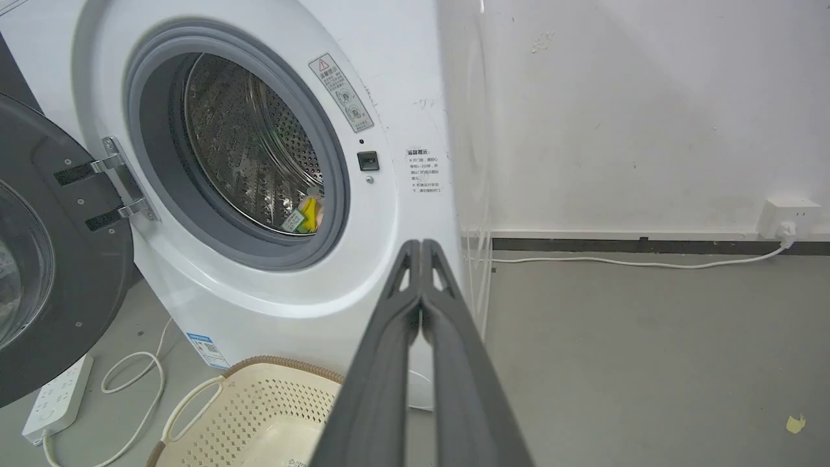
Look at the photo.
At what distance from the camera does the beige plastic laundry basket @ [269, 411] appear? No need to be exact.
About 60 centimetres
